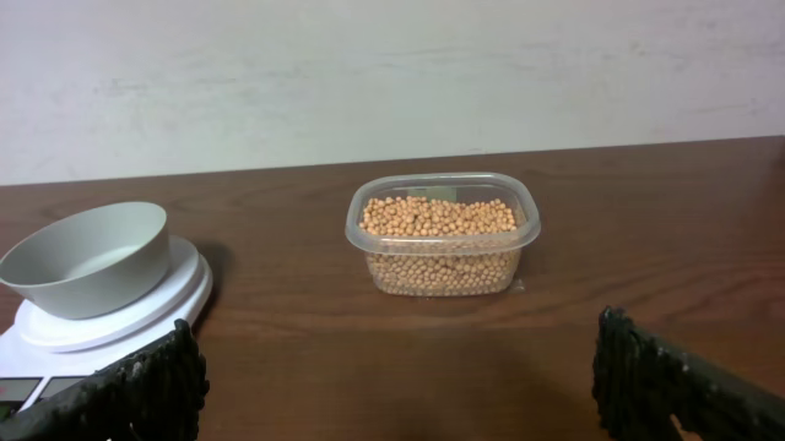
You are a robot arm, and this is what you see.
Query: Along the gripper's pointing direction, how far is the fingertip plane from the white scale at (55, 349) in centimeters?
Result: 15.4 cm
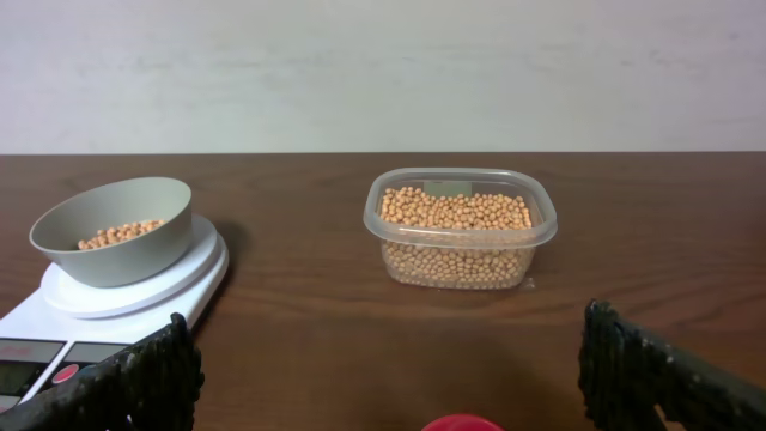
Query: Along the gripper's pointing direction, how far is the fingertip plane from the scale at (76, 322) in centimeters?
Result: 16.4 cm
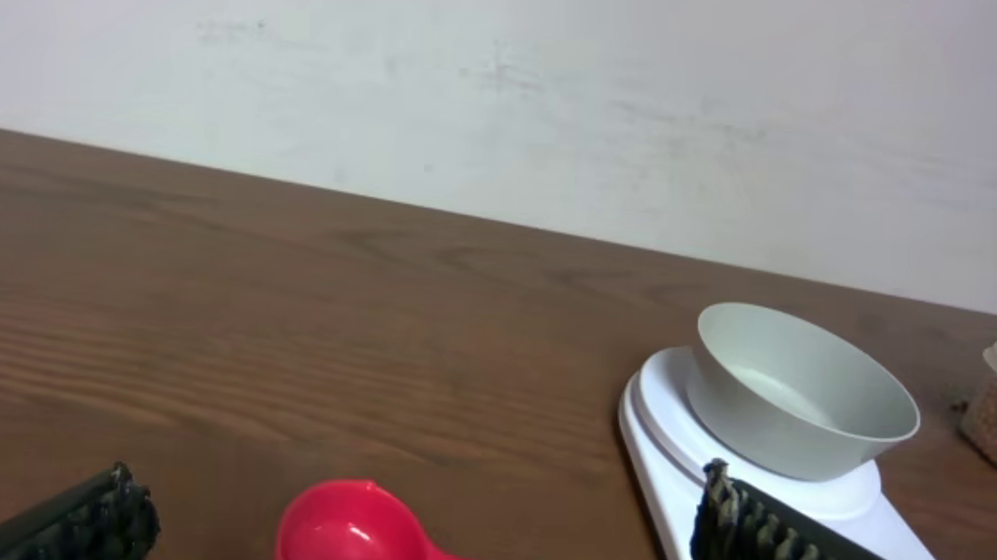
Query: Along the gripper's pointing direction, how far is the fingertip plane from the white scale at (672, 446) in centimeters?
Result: 18.2 cm
